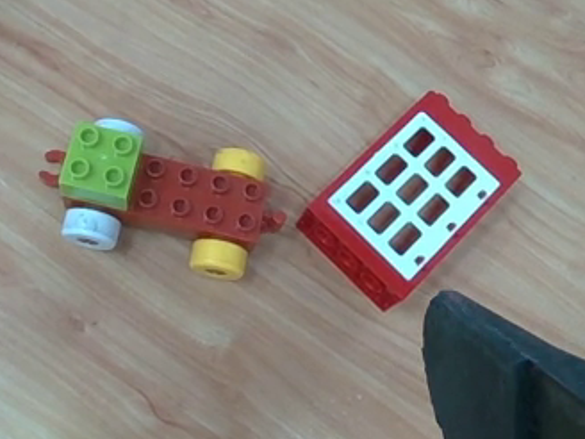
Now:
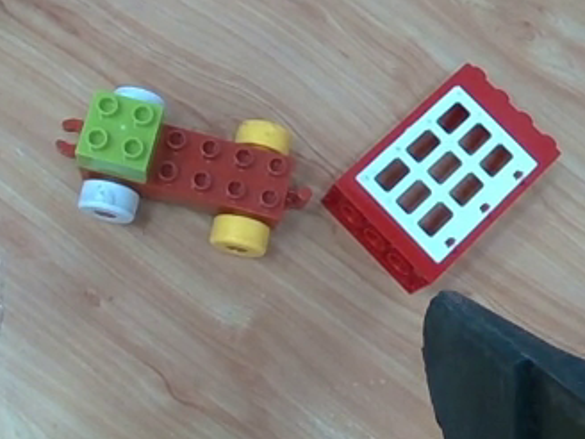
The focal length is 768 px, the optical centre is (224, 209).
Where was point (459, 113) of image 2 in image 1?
[424, 137]
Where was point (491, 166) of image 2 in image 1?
[456, 187]
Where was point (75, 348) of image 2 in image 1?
[61, 372]
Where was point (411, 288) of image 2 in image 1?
[384, 305]
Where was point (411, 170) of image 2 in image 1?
[380, 192]
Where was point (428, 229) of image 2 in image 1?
[399, 248]
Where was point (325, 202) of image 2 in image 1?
[299, 225]
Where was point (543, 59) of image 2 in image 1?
[503, 85]
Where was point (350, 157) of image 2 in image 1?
[322, 182]
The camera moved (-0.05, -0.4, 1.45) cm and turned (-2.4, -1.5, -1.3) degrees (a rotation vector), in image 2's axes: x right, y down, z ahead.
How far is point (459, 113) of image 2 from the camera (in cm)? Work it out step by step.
In image 1: (424, 137)
Lens distortion: small
Corrected for the turn = (424, 137) rotated by (2.4, 1.5, 1.3) degrees = (449, 109)
Disparity in x = 449 − 459 = -10 px
Pixels from centre = 449 − 224 = 225 px
Depth = (focal length × move right − pixels from centre × move ahead) ÷ disparity = (768 × (-0.05) − 225 × 1.45) ÷ (-10) = (-38.4 − 326.25) ÷ (-10) = -364.65 ÷ (-10) = 36.5 cm
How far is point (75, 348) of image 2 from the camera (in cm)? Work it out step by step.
In image 1: (61, 372)
Lens distortion: small
Corrected for the turn = (61, 372) rotated by (2.4, 1.5, 1.3) degrees = (80, 334)
Disparity in y = 334 − 348 = -14 px
Pixels from centre = 334 − 209 = 125 px
Depth = (focal length × move down − pixels from centre × move ahead) ÷ disparity = (768 × (-0.4) − 125 × 1.45) ÷ (-14) = (-307.2 − 181.25) ÷ (-14) = -488.45 ÷ (-14) = 34.9 cm
